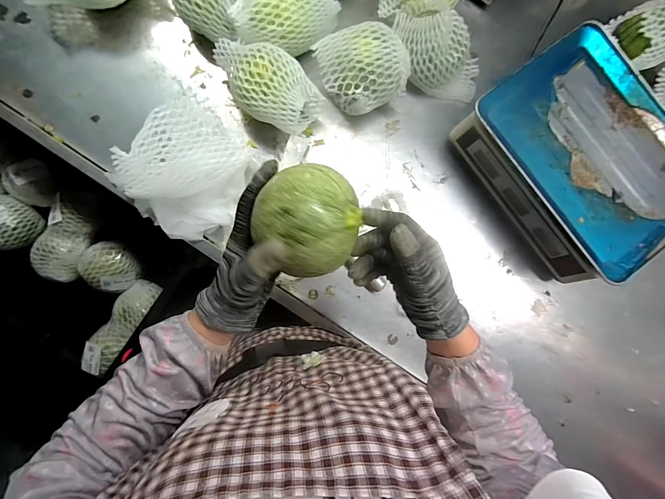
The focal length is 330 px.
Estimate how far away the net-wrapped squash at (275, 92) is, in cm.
51.0
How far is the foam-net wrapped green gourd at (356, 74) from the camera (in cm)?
51.9
